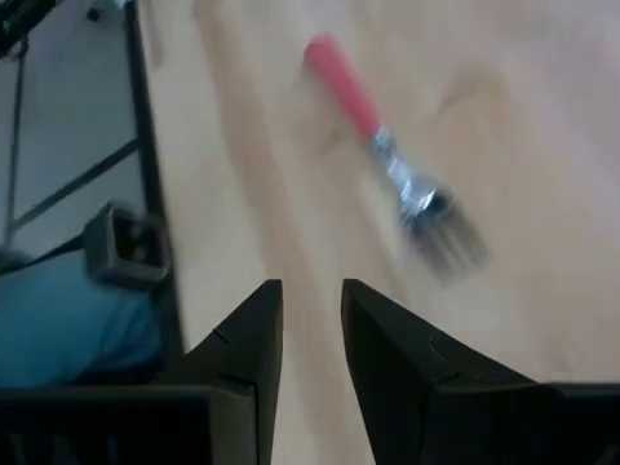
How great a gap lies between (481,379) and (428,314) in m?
0.14

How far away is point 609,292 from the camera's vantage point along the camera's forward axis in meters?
0.18

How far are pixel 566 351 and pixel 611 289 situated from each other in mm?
31

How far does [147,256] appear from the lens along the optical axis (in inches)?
10.27

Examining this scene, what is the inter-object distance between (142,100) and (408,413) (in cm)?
36.8

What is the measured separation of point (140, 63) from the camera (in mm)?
387

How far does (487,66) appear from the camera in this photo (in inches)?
9.03

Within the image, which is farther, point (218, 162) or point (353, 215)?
point (218, 162)

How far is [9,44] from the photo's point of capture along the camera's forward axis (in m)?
0.54

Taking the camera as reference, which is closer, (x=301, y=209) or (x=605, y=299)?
(x=605, y=299)

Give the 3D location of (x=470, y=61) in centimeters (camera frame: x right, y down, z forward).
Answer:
(8.7, -9.3, 23.4)

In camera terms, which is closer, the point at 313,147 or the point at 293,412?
the point at 293,412

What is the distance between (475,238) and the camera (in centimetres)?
20.5

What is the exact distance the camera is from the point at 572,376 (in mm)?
173

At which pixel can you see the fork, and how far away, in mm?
(386,149), 240 mm

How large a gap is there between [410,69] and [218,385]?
0.778 feet

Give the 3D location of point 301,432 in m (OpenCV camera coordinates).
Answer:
(-0.005, 0.100, 0.212)

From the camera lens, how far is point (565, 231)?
0.19 metres
